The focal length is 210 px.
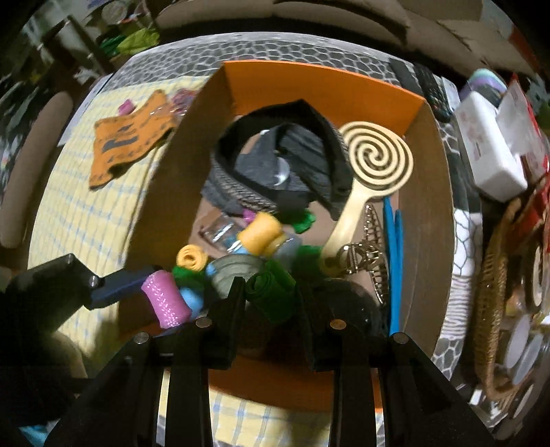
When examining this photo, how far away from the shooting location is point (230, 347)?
6.8 cm

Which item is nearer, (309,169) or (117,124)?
(309,169)

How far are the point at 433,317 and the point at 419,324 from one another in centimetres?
1.8

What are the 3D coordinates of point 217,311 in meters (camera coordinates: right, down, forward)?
(-0.023, 0.036, 0.087)

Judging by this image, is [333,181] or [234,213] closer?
[333,181]

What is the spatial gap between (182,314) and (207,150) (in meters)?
0.18

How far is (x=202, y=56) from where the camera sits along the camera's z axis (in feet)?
1.07

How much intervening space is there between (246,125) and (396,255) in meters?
0.23

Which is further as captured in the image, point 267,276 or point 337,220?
point 337,220

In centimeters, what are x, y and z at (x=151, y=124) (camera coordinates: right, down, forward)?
(-18.3, -16.2, 26.2)

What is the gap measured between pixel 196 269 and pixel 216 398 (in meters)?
0.16

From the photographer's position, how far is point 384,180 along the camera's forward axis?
0.20 m

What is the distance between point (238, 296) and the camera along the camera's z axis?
9.8 centimetres

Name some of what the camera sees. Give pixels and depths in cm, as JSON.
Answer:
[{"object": "spiral paddle", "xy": [374, 158], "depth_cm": 19.9}, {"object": "green roller", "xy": [271, 289], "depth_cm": 10.6}]

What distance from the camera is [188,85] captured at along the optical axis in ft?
0.96

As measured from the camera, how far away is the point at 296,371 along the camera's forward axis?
0.513ft

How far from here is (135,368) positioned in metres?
0.05

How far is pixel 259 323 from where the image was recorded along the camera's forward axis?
6.64 inches
